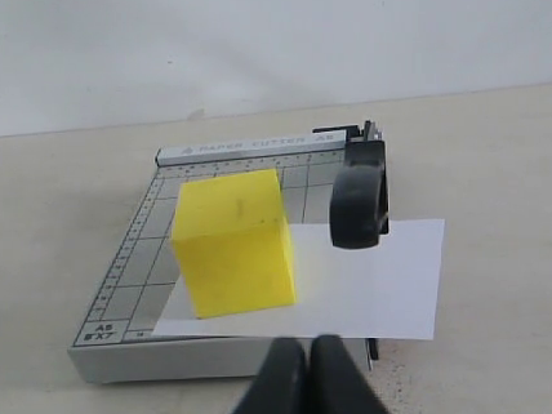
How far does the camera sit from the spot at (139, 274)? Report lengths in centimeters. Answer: 43.0 cm or so.
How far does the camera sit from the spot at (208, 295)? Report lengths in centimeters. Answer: 37.0 cm or so.
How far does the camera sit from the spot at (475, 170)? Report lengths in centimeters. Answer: 52.0 cm or so.
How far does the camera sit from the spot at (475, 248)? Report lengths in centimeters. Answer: 44.2 cm or so.
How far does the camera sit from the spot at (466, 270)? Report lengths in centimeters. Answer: 42.6 cm or so.
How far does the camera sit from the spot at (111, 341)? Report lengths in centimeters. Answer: 38.1 cm or so.
